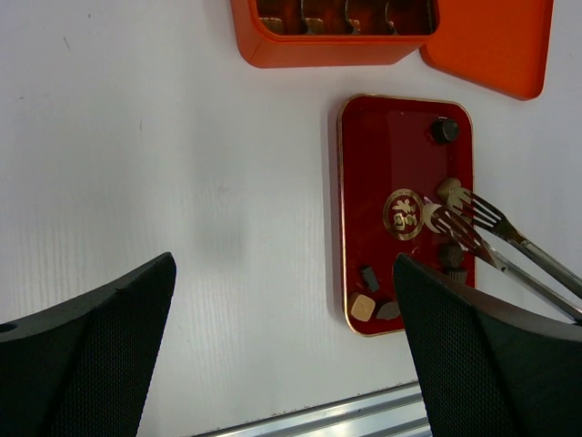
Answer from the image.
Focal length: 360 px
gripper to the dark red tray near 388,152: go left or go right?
Right
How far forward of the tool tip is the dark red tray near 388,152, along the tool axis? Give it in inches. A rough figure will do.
Around 8 in
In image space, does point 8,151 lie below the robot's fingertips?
No
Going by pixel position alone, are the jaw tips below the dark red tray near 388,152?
Yes
